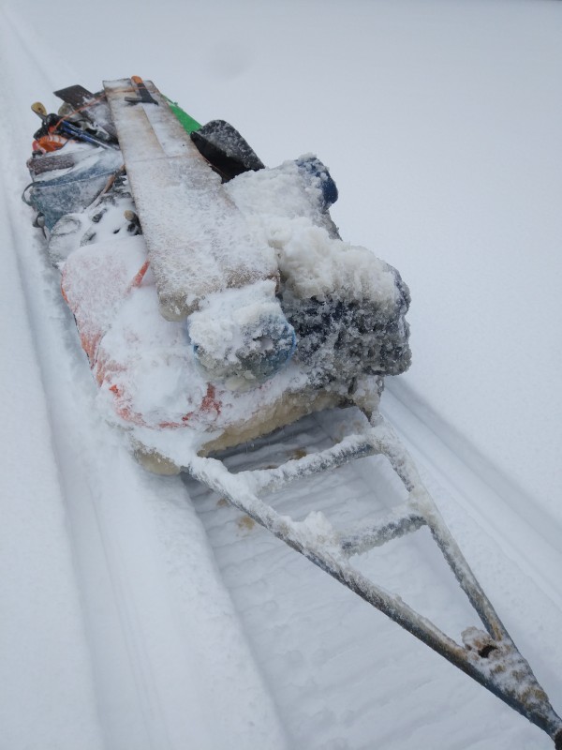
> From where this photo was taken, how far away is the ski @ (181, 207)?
2.3 meters.
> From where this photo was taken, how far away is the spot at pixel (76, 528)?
2.0 meters.
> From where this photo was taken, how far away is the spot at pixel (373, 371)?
2.2 meters.
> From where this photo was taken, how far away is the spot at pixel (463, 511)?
2.1 meters.
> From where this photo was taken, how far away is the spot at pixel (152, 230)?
2.2 meters.
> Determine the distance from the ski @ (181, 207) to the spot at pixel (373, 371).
0.9 meters.
